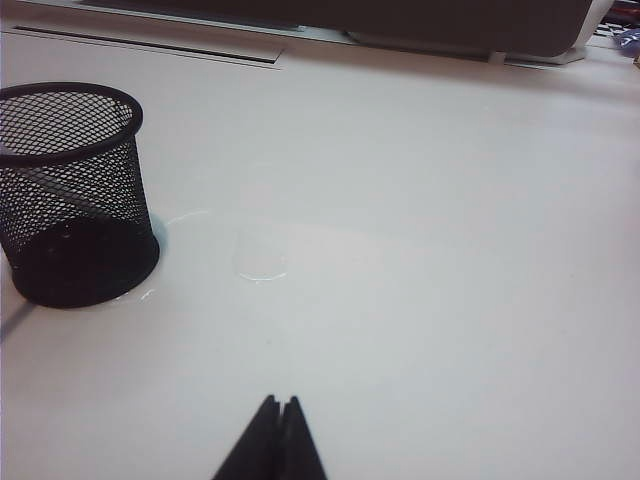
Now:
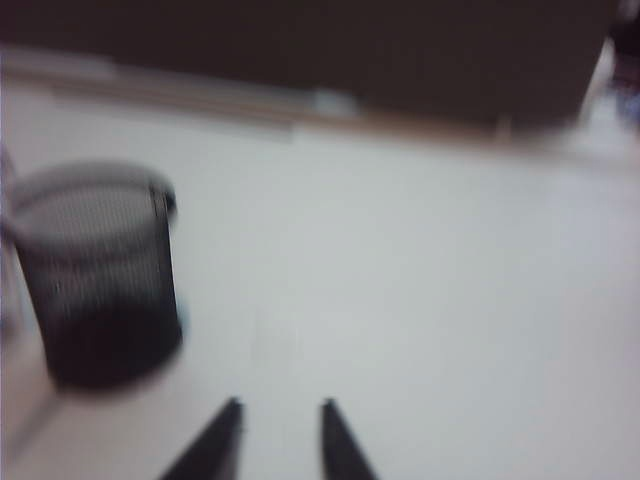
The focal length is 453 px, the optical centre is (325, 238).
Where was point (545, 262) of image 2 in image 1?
[539, 187]
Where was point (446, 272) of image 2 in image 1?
[437, 198]
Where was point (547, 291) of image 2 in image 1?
[540, 216]
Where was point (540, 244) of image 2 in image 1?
[534, 169]
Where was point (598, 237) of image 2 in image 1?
[593, 162]
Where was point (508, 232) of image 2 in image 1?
[501, 157]
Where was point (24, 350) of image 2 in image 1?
out of view
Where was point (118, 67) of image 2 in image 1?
out of view
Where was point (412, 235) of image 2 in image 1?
[402, 161]
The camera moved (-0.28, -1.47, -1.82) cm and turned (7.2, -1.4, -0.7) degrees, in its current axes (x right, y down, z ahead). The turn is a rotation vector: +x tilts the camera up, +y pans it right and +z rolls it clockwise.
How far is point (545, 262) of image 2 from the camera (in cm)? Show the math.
Match in image 1: (539, 187)
Lens distortion: small
Without the rotation = (539, 187) rotated by (-7.2, 1.4, 0.7) degrees = (552, 247)
Disparity in y = 247 - 262 = -15 px
Pixels from centre = 247 - 238 = 9 px
Depth = (focal length * move down - pixels from centre * move ahead) / disparity = (453 * (-1.47) - 9 * (-1.82)) / (-15) = (-665.91 - (-16.38)) / (-15) = -649.53 / (-15) = 43.3 cm
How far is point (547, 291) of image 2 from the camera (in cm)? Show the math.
Match in image 1: (540, 216)
Lens distortion: small
Without the rotation = (540, 216) rotated by (-7.2, 1.4, 0.7) degrees = (554, 276)
Disparity in y = 276 - 291 = -15 px
Pixels from centre = 276 - 238 = 38 px
Depth = (focal length * move down - pixels from centre * move ahead) / disparity = (453 * (-1.47) - 38 * (-1.82)) / (-15) = (-665.91 - (-69.16)) / (-15) = -596.75 / (-15) = 39.8 cm
